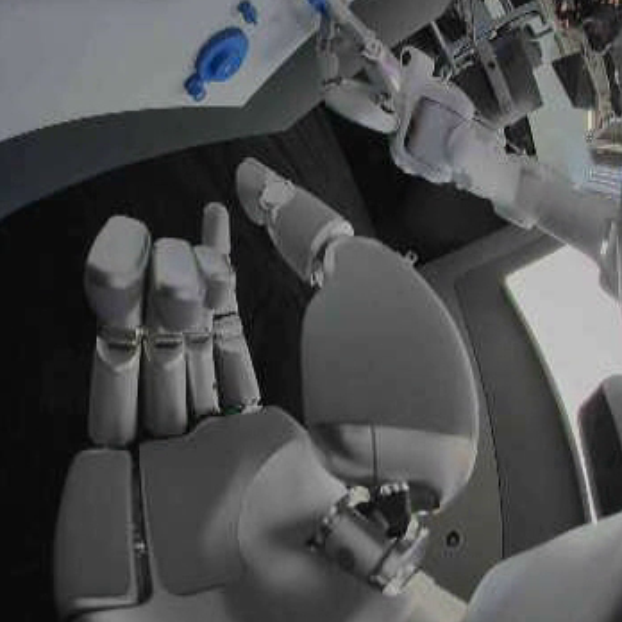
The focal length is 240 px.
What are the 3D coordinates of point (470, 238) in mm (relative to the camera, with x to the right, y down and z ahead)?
(1979, -624, 2582)

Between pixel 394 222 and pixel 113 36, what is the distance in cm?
334.0

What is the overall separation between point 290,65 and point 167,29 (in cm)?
27.8

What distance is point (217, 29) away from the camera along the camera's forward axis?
14.4cm

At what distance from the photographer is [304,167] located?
156.2 cm

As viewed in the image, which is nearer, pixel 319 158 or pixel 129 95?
pixel 129 95

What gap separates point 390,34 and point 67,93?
0.662m

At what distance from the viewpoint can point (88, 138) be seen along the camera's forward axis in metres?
0.139

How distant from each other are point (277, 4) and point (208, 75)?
0.097 meters

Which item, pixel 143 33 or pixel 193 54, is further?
pixel 193 54

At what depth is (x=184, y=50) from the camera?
0.141m

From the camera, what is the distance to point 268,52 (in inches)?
9.33

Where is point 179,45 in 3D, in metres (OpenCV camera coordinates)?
(-0.105, -0.183, 0.131)

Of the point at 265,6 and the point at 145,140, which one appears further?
the point at 145,140

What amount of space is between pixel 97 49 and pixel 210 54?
0.110 metres

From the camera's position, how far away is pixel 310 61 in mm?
351

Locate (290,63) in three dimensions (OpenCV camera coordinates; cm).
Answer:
(-1.9, -32.8, 31.3)

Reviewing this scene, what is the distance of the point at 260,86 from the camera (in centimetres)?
32.5

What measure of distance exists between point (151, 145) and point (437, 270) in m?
3.161

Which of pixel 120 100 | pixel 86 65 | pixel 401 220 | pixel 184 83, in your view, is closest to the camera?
pixel 86 65

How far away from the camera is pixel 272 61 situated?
10.42 inches

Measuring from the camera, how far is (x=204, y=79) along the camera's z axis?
182mm

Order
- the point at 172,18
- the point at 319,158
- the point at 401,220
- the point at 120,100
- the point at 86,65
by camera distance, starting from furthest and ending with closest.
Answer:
the point at 401,220 > the point at 319,158 > the point at 120,100 > the point at 172,18 > the point at 86,65
